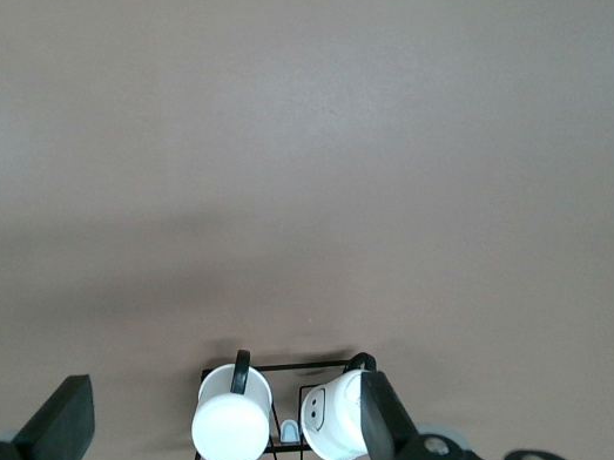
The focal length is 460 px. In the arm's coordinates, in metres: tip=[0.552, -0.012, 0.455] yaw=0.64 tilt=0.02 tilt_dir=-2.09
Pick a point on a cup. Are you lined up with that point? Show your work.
Cup: at (235, 398)
Spot straight below the gripper: (252, 217)
Offset right in the picture ≈ -0.020 m
Offset up in the picture ≈ -0.184 m
Picture right, in the arm's axes = (cos(yaw), sin(yaw)) = (cos(0.64), sin(0.64)) = (0.802, 0.597)
Picture up, in the arm's axes = (-sin(yaw), cos(yaw)) = (-0.597, 0.802)
Move = offset right · picture right + offset up · picture up = -0.020 · (0.802, 0.597) + (-0.184) · (-0.597, 0.802) = (0.094, -0.160) m
Goal = tip + move = (0.552, -0.012) + (0.094, -0.160) = (0.646, -0.172) m
Distance to move = √(0.094² + (-0.160)²) = 0.186 m
Lined up (within 0.02 m)? 0.186 ≥ 0.02, so no
